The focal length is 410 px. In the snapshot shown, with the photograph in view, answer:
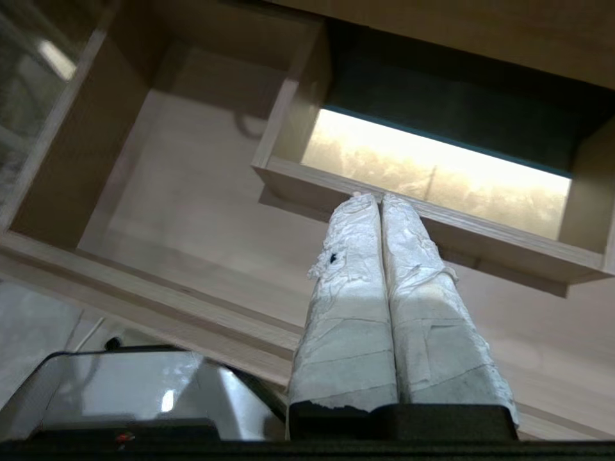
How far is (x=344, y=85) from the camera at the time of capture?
2.155 ft

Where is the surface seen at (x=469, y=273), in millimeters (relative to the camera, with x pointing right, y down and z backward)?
(217, 58, -542)

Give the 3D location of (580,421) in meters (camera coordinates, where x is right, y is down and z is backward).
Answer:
(0.334, 0.235, -0.484)

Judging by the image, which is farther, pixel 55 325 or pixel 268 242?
pixel 55 325

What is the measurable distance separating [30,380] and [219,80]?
1.654 feet

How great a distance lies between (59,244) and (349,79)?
1.579 ft

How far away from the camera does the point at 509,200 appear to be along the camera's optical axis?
0.578m

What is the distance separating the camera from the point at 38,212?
1.808 ft

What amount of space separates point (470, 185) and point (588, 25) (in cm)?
26.7

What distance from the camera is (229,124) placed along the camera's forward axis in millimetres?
636

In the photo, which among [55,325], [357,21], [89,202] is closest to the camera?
[357,21]

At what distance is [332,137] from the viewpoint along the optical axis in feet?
2.095

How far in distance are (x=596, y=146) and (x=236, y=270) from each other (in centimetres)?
51.0

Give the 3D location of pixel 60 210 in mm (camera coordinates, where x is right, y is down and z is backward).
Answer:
(-325, -26, -580)

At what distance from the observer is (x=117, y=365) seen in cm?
58.9

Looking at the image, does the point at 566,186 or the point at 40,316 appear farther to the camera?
the point at 40,316

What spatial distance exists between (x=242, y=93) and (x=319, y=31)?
172 mm

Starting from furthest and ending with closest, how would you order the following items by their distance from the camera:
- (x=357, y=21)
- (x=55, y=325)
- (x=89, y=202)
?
(x=55, y=325)
(x=89, y=202)
(x=357, y=21)

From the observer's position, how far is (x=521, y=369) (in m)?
0.507

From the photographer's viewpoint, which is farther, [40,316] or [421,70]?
[40,316]

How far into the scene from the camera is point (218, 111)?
0.643 meters

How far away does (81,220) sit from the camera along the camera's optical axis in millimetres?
616

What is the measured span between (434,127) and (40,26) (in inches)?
22.63
